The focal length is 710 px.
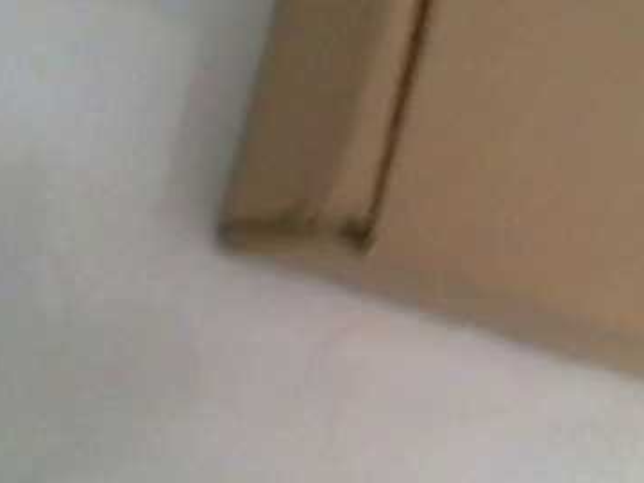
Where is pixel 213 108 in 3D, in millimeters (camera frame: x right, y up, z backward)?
(-23, 28, -151)

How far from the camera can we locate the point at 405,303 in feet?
0.57

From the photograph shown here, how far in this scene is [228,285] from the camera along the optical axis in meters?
0.15

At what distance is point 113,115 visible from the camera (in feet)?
0.47

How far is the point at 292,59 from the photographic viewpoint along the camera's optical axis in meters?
0.14

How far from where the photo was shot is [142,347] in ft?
0.48

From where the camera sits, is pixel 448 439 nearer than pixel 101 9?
No

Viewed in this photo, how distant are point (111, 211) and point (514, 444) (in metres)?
0.13

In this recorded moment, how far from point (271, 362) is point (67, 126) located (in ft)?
0.21

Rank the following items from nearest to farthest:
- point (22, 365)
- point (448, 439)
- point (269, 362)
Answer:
point (22, 365), point (269, 362), point (448, 439)

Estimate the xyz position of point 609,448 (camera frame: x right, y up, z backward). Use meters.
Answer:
(0.089, -0.064, -0.211)

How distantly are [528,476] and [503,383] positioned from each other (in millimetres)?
31

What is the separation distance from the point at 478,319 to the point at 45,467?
109mm

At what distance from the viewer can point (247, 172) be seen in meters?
0.15

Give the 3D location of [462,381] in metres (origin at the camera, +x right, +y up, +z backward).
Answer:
(0.037, -0.037, -0.184)

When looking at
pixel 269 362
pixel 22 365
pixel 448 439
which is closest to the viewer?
pixel 22 365

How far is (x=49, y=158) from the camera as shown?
137mm

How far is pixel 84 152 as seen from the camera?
140 millimetres

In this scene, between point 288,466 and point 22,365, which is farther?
point 288,466

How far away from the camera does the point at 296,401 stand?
16.2 centimetres

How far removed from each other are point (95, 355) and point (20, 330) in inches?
0.59

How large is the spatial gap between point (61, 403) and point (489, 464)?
115mm
